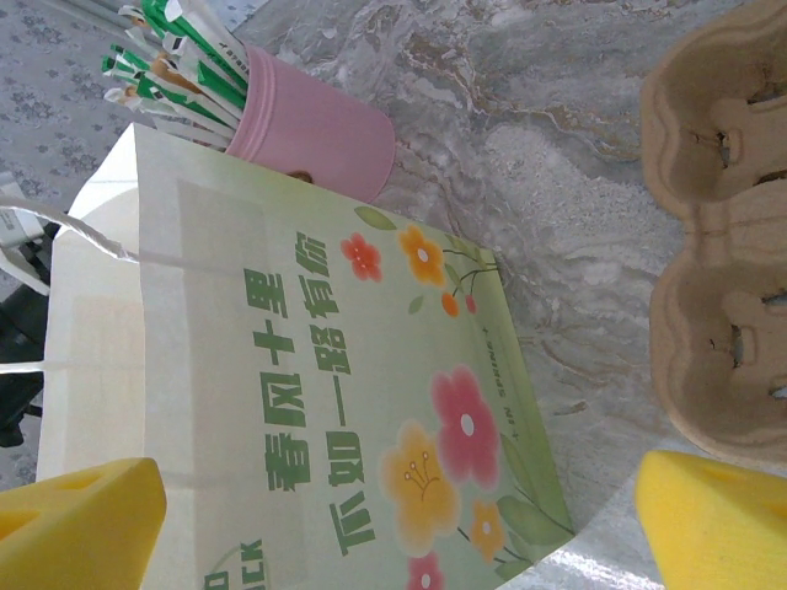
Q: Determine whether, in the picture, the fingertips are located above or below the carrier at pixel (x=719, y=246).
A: below
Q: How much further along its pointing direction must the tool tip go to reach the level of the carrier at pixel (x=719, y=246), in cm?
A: 15 cm
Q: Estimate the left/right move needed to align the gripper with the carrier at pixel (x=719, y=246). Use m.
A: 0.16 m to the right
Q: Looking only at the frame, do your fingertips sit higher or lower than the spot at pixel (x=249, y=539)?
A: higher
